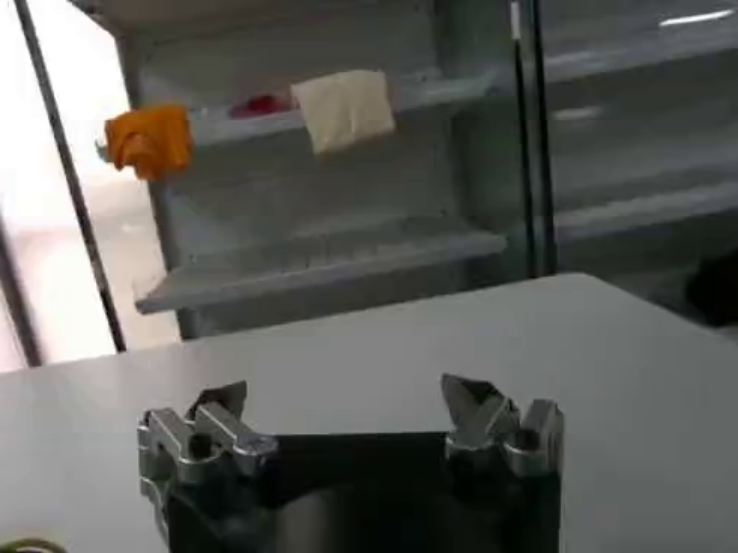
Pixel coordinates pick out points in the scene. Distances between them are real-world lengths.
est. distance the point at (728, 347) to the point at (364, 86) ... 0.9 metres
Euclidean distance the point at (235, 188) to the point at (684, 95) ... 1.4 metres
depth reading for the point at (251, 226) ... 1.5 metres
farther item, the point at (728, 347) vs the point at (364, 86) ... The point at (364, 86)
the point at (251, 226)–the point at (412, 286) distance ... 0.5 metres
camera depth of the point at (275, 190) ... 1.5 metres
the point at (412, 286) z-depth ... 1.6 metres
